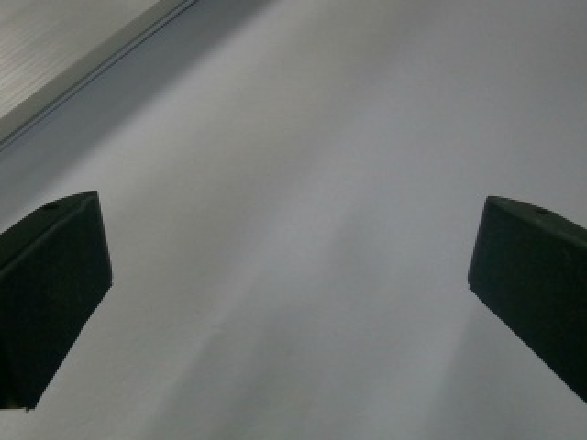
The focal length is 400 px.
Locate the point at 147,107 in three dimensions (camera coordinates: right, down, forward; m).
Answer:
(-0.076, -0.059, 0.202)

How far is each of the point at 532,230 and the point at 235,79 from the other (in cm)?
17.0

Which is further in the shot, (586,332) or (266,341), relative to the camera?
(266,341)

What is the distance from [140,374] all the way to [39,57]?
0.575 ft

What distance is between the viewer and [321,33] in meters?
0.230

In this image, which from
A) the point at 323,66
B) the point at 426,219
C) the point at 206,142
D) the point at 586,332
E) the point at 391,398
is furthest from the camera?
the point at 323,66

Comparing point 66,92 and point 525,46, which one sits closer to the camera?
point 66,92

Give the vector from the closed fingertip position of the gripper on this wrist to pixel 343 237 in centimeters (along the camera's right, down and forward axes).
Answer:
(1.9, 0.5, 5.2)

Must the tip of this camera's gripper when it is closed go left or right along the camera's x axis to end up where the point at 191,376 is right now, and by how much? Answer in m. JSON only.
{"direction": "left", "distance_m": 0.036}

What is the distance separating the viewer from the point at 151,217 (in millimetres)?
169

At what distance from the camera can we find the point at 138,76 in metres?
0.214

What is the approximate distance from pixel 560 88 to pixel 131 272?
8.69 inches

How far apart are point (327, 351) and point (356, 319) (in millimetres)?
16

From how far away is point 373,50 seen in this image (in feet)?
0.729

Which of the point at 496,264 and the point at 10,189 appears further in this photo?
the point at 10,189

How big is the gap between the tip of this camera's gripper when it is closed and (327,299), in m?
0.049

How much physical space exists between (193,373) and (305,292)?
0.050m

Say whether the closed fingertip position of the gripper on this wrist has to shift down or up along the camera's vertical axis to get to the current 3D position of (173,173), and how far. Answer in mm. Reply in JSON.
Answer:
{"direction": "up", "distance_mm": 24}

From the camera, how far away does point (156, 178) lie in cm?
17.9

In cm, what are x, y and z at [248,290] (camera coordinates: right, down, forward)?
(-1.7, 2.7, 15.2)

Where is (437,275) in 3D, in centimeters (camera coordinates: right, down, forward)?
(5.4, 2.1, 15.6)

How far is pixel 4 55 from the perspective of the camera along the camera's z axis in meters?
0.203

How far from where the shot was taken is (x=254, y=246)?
161 millimetres

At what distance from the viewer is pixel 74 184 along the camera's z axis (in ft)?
0.583

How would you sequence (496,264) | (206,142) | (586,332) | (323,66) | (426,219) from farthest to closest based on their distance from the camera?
(323,66) → (206,142) → (426,219) → (496,264) → (586,332)

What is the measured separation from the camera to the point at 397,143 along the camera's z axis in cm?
18.8

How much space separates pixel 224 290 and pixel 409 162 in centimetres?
10.0
